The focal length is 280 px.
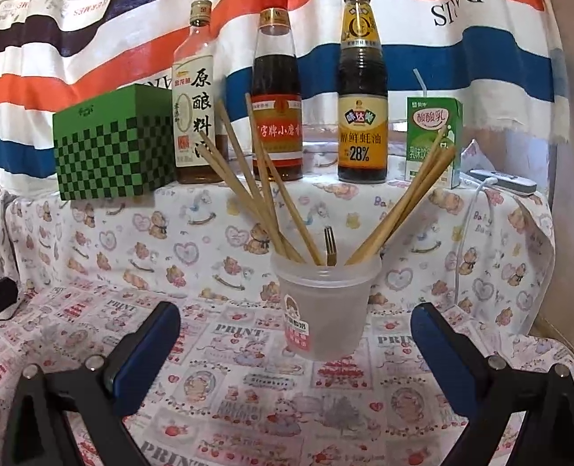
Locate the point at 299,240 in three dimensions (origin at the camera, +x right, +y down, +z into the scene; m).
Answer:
(0.014, 0.008, 0.305)

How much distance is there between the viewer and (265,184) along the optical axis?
0.738 feet

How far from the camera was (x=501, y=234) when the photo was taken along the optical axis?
10.23 inches

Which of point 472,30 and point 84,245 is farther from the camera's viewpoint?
point 84,245

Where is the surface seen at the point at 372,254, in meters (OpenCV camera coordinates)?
(0.071, 0.018, 0.218)

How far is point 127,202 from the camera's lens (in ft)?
1.022

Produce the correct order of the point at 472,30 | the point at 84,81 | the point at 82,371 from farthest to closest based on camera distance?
the point at 84,81
the point at 472,30
the point at 82,371

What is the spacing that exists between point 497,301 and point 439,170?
0.837ft

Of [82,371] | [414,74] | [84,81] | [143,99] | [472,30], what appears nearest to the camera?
[82,371]

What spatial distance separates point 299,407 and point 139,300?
0.855ft

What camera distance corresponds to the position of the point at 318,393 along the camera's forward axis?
19.7 centimetres

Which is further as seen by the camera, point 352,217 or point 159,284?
point 159,284

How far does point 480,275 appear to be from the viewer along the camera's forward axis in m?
0.287

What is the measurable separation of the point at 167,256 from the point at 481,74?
433 millimetres

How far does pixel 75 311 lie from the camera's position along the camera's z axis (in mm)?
282

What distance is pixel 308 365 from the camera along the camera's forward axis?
0.231 m

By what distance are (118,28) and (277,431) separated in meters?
0.528

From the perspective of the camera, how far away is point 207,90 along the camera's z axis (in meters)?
0.284

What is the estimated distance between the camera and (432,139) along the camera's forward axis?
0.893 ft

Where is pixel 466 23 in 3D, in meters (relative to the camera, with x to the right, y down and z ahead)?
(0.196, -0.231, 0.183)

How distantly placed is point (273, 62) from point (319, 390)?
1.120 feet

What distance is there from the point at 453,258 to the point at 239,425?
291mm

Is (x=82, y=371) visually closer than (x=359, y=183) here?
Yes
